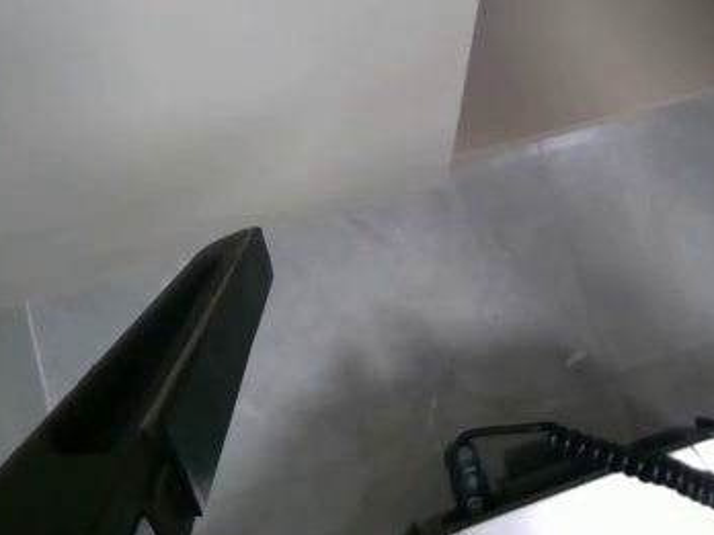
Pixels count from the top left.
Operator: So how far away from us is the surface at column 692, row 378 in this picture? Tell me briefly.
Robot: The camera is 67.5 cm from the surface at column 692, row 378.
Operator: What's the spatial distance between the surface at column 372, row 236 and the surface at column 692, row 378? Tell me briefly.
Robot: Roughly 37.5 cm.
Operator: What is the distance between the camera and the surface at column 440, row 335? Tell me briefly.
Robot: 69.4 cm or so.
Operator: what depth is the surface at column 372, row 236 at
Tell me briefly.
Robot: Somewhere near 70.3 cm.
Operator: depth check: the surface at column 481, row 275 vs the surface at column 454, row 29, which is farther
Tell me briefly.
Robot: The surface at column 481, row 275 sits farther back.
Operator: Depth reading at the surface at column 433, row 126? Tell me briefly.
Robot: About 47.9 cm from the camera.
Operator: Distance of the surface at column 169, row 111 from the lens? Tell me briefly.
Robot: I'd say 35.4 cm.
